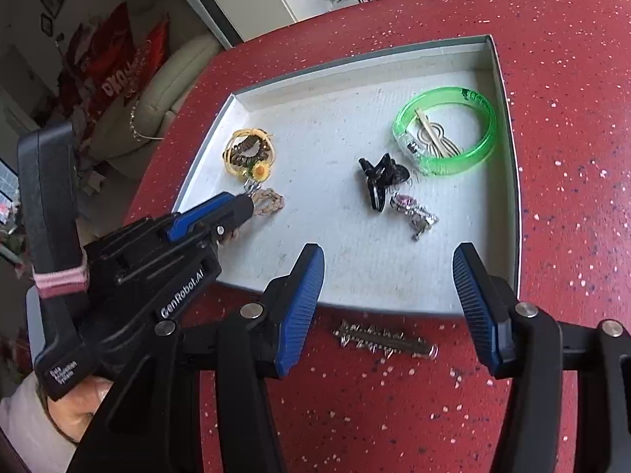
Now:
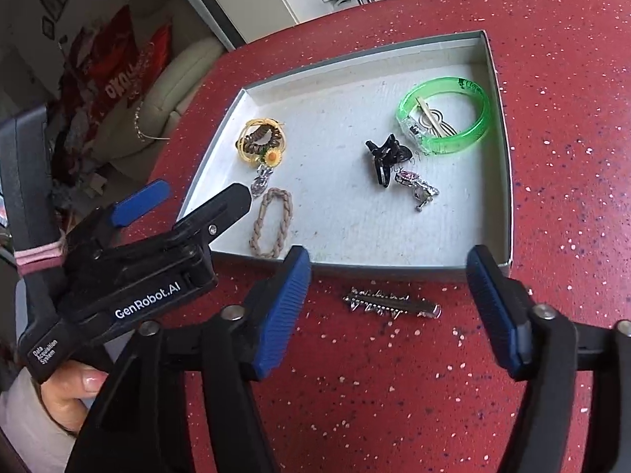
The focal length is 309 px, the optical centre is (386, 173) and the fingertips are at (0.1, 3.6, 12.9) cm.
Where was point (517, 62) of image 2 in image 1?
[526, 70]
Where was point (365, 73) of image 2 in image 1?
[362, 79]
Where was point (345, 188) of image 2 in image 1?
[336, 210]
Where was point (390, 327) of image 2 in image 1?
[383, 364]
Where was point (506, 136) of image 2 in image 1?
[514, 154]
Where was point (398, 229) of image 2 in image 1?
[393, 259]
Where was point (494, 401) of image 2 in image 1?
[490, 443]
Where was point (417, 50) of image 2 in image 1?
[417, 55]
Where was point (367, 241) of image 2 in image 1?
[359, 271]
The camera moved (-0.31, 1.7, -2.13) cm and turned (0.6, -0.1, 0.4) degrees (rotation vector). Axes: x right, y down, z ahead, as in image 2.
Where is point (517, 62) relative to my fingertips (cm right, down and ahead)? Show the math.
In image 1: (526, 70)
Lens distortion: too large to triangulate
Depth by eye ≈ 26.1 cm
Right of the camera ≈ 12.5 cm
Down from the camera ≈ -10.6 cm
From the fingertips = (right, down, depth) - fingertips = (12.5, -10.6, 26.1) - (0.1, 3.6, 12.9) = (12.4, -14.2, 13.2) cm
Between the fingers? no
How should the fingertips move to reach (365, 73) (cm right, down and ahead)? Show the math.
In image 1: (362, 79)
Lens distortion: too large to triangulate
Depth by eye ≈ 30.8 cm
Right of the camera ≈ -2.2 cm
Down from the camera ≈ -10.4 cm
From the fingertips = (right, down, depth) - fingertips = (-2.2, -10.4, 30.8) - (0.1, 3.6, 12.9) = (-2.3, -14.0, 17.9) cm
Between the fingers? no
